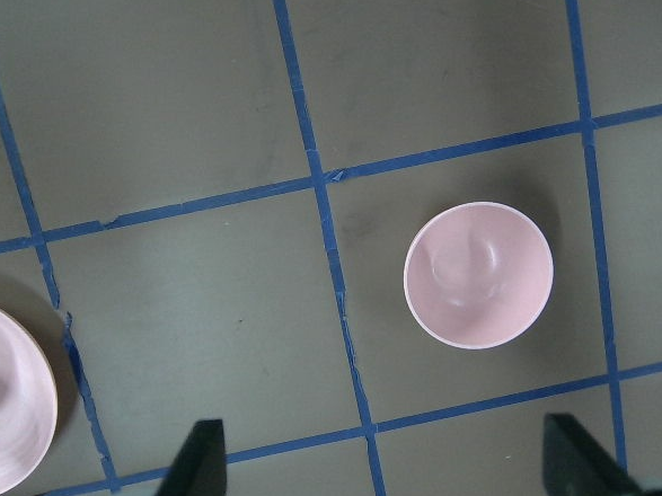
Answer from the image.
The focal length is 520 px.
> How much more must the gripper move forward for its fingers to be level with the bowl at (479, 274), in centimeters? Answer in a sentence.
Only counting the approach direction, the bowl at (479, 274) is forward of the fingertip plane by 30.5 centimeters.
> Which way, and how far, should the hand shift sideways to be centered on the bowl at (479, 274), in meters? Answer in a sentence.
Centering the tool tip on the bowl at (479, 274) calls for a sideways translation of 0.107 meters right.
